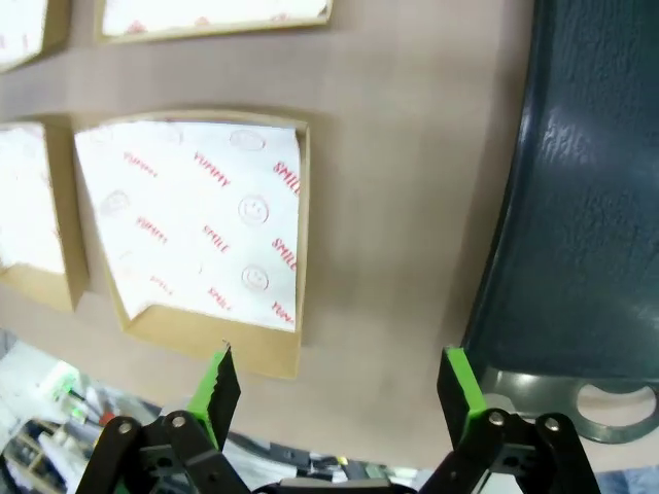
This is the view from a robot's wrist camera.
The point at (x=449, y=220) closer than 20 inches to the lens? yes
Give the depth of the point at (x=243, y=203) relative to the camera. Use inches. I'd say 8.1 inches.
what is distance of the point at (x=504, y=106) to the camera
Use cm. 15.7 centimetres or so.
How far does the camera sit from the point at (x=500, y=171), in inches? The point at (x=500, y=171) sits about 6.7 inches away.
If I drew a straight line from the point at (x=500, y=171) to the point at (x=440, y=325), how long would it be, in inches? Roughly 3.8 inches in a straight line.
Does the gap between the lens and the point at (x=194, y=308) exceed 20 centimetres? yes
